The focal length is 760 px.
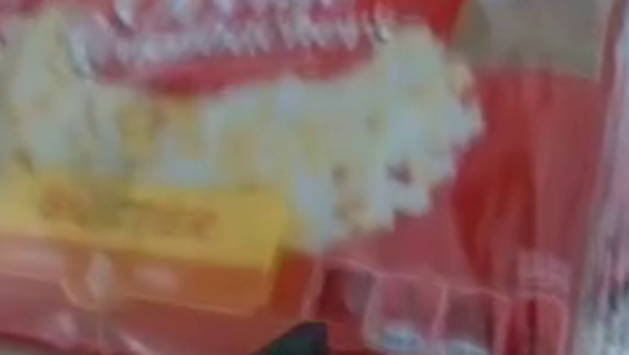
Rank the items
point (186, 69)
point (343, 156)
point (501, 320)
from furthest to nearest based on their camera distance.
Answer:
point (186, 69) → point (343, 156) → point (501, 320)

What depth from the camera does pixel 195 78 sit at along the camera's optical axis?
144mm

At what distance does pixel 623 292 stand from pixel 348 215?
0.140 ft

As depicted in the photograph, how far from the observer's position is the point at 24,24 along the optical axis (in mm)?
166

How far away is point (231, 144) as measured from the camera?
13.3 cm

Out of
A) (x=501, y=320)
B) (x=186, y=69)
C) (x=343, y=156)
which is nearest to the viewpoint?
(x=501, y=320)

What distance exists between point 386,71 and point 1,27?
3.32 inches

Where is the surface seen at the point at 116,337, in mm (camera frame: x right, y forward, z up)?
(-30, 120, -25)

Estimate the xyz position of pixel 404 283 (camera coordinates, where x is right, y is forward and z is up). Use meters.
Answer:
(0.013, 0.110, -0.016)

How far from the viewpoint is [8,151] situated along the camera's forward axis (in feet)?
0.480

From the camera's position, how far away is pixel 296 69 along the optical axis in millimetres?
139

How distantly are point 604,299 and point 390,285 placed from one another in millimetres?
31

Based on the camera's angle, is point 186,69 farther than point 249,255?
Yes

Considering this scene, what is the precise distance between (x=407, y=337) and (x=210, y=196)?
0.138 feet

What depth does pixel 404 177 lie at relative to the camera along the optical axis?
0.120 meters

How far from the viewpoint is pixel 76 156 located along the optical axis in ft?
0.463

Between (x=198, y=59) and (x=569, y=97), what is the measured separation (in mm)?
68

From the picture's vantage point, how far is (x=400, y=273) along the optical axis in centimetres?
11.1

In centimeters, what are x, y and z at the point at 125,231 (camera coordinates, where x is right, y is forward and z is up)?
(-3.0, 12.9, -0.9)

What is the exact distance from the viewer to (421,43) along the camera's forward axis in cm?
13.4

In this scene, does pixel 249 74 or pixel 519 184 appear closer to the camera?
pixel 519 184

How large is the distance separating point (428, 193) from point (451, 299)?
1.8cm

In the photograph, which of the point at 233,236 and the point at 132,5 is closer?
the point at 233,236
